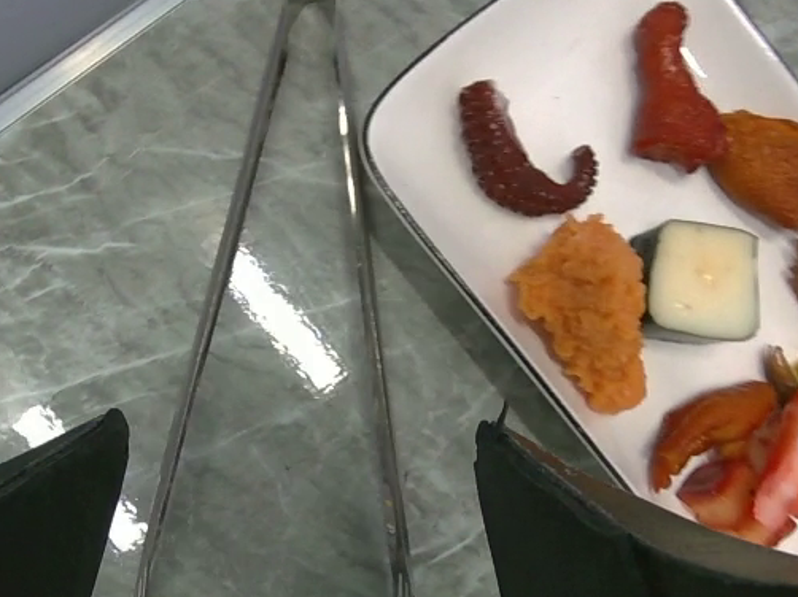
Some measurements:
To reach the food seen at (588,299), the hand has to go right.
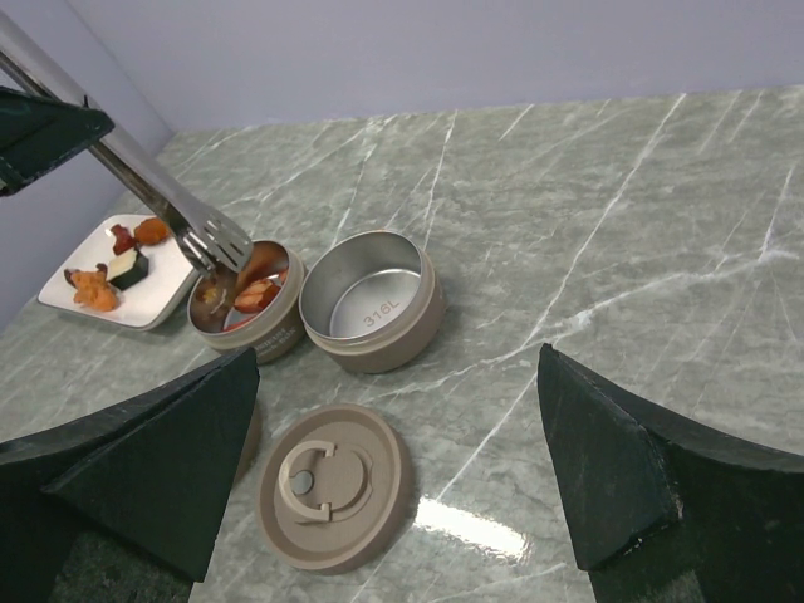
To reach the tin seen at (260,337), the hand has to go left.
